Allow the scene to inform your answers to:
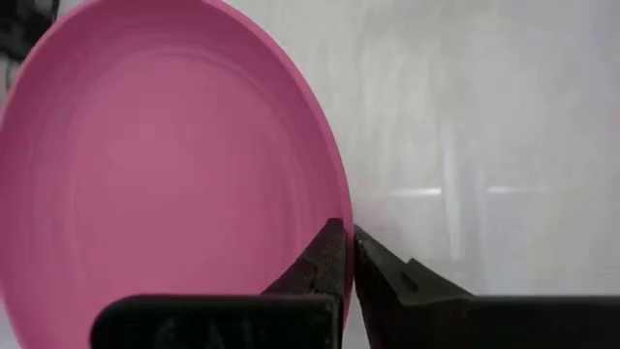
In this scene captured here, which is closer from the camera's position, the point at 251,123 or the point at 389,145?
the point at 251,123

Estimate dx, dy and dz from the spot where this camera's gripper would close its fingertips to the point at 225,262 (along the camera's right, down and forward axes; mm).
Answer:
(-48, 19, 27)

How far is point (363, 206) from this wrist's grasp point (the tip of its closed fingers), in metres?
0.08

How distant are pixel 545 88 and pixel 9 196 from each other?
0.931 feet

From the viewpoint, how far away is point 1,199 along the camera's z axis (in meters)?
0.15

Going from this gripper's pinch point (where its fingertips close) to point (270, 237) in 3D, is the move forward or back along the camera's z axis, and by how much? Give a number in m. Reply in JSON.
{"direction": "forward", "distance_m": 0.022}

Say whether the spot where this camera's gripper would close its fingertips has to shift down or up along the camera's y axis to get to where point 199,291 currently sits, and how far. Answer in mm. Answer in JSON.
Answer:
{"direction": "down", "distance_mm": 33}

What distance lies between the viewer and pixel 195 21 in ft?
0.41

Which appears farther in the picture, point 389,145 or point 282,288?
point 389,145

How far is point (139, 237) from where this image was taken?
0.15m

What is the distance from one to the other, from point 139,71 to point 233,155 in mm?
61

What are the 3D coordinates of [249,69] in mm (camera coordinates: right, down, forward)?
(-25, -43, 127)

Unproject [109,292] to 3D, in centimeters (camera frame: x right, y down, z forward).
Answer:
(-9.7, 5.6, 15.1)

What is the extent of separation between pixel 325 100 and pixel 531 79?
119 millimetres

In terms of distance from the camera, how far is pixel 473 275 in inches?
6.46

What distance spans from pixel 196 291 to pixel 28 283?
0.09m

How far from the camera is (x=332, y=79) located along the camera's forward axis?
203mm

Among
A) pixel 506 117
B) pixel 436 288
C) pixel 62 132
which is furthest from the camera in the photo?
pixel 506 117

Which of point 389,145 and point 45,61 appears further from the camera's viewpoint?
point 389,145

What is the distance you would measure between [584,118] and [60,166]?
274 millimetres

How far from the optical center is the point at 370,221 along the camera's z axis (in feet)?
0.59

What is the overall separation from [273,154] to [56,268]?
12.5 cm

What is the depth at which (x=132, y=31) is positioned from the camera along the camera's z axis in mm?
135

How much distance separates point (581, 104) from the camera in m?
0.17

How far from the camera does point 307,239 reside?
12.5cm

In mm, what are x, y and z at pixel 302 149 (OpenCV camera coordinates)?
(-3, -10, 123)

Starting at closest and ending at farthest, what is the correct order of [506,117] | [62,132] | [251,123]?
1. [251,123]
2. [62,132]
3. [506,117]
